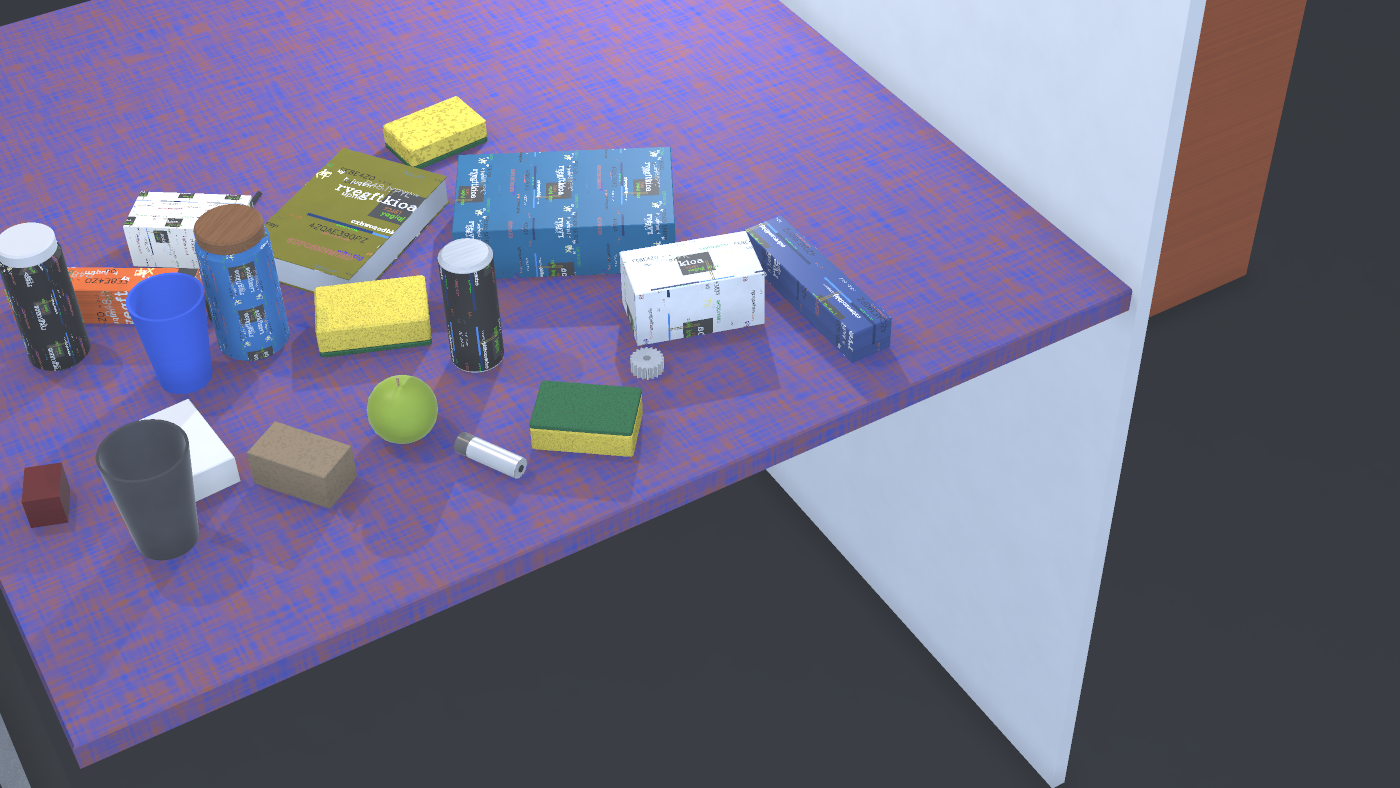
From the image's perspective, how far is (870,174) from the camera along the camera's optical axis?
2163 mm

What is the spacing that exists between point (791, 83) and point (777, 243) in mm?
362

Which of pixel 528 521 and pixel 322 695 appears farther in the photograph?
pixel 322 695

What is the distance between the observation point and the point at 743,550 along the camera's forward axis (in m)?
2.898

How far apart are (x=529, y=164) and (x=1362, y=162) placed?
82.12 inches

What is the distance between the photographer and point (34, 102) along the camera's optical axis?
2299 millimetres

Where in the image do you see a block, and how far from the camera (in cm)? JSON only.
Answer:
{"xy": [46, 495], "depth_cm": 176.1}

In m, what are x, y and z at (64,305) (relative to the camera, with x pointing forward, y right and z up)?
(1.893, -0.621, 0.087)

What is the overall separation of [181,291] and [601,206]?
1.425 ft

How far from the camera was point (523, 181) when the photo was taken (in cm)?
205.6

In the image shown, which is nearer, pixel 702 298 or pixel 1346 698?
pixel 702 298

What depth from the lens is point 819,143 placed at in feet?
7.248

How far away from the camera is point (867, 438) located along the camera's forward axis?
105.24 inches

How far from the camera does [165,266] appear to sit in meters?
2.058

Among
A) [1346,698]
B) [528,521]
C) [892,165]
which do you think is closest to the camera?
[528,521]

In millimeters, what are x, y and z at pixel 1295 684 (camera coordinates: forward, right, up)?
(2692, 828, -404)

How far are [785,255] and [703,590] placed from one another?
952 millimetres

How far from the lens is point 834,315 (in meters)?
1.923

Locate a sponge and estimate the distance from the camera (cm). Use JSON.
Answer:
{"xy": [435, 133], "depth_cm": 218.4}
